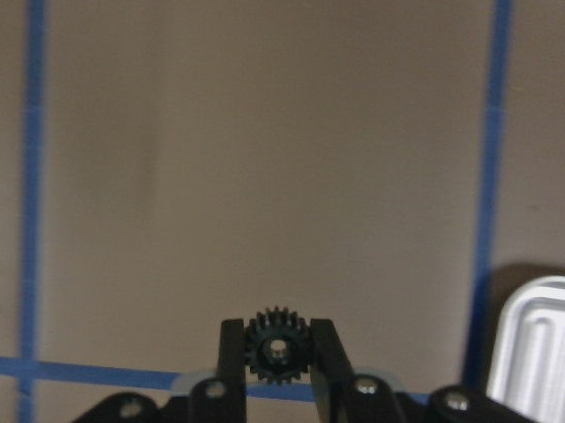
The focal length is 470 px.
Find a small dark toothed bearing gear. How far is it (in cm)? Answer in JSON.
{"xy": [276, 336], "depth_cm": 14.3}
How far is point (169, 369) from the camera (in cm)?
25.3
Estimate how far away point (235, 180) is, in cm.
24.2
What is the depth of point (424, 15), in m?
0.232
